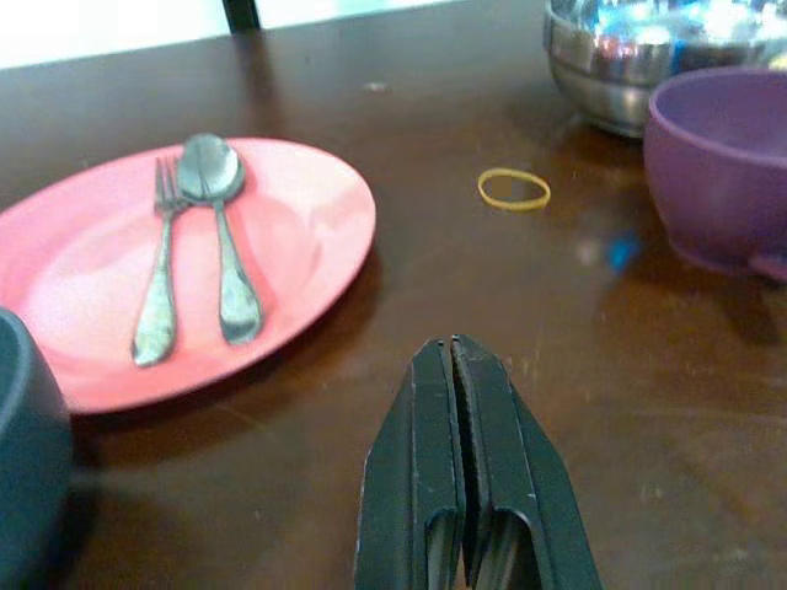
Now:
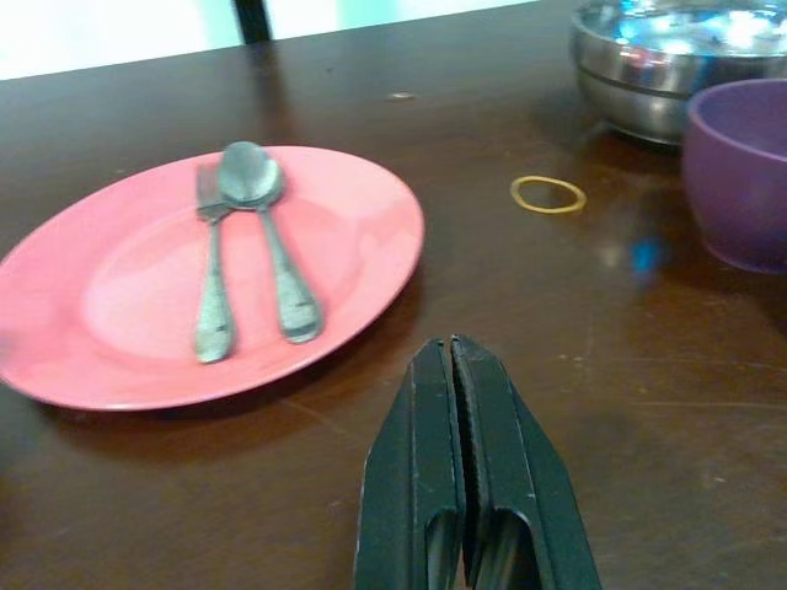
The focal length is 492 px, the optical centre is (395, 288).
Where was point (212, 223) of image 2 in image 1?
[167, 219]
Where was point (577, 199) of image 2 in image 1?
[542, 195]
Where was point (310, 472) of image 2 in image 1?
[236, 480]
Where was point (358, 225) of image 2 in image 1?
[314, 221]
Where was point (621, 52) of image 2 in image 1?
[591, 41]
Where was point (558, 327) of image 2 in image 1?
[509, 329]
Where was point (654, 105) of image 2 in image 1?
[628, 96]
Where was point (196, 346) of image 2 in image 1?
[134, 348]
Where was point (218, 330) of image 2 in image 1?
[158, 331]
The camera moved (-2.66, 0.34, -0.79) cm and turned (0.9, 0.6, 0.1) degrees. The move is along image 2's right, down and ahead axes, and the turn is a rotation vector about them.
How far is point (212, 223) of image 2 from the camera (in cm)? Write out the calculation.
Same point in image 1: (167, 219)
Lens distortion: small
Corrected for the turn = (167, 219) rotated by (-0.9, -0.6, -0.1) degrees = (161, 227)
Disparity in x = 161 − 212 = -51 px
Pixels from centre = 161 − 395 = -234 px
Depth = (focal length × move right − pixels from centre × move ahead) / disparity = (492 × (-2.66) − (-234) × (-0.79)) / (-51) = (-1308.72 − 184.86) / (-51) = -1493.58 / (-51) = 29.3 cm
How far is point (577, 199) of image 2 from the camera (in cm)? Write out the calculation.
Same point in image 1: (542, 195)
Lens distortion: small
Corrected for the turn = (542, 195) rotated by (-0.9, -0.6, -0.1) degrees = (536, 203)
Disparity in x = 536 − 577 = -41 px
Pixels from centre = 536 − 395 = 141 px
Depth = (focal length × move right − pixels from centre × move ahead) / disparity = (492 × (-2.66) − 141 × (-0.79)) / (-41) = (-1308.72 − (-111.39)) / (-41) = -1197.33 / (-41) = 29.2 cm
